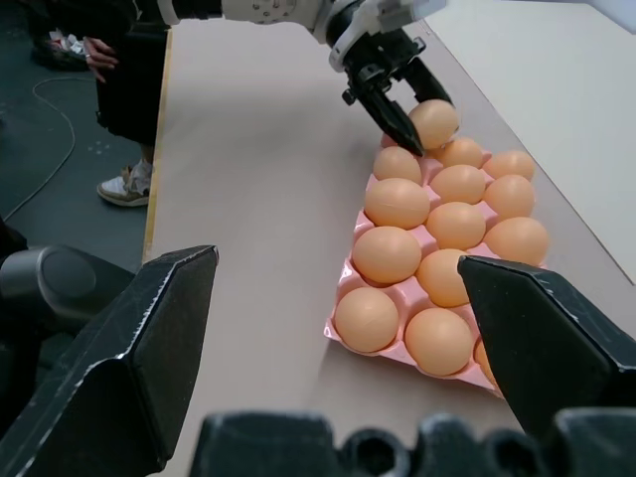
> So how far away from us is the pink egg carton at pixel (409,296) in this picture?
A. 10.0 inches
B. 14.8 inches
A
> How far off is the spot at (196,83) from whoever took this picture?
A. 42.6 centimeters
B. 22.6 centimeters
A
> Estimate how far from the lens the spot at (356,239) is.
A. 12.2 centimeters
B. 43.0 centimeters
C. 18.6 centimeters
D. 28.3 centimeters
D
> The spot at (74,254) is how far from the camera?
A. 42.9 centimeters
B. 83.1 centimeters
A
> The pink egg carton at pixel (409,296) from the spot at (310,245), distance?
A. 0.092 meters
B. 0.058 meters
A
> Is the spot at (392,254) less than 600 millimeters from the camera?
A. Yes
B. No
A
